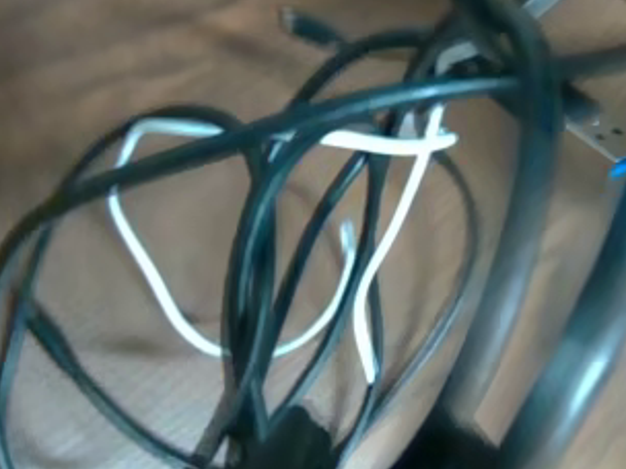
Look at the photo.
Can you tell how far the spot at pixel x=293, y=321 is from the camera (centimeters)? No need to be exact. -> About 29 centimeters.
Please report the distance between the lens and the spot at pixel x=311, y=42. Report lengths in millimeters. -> About 316 millimeters.
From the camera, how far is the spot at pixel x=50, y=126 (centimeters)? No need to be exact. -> About 26 centimeters.
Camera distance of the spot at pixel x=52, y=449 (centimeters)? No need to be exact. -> About 25 centimeters.
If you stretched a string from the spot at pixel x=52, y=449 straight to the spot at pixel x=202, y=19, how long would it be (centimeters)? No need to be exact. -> About 18 centimeters.
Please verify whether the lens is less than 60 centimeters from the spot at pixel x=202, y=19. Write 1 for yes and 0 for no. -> 1
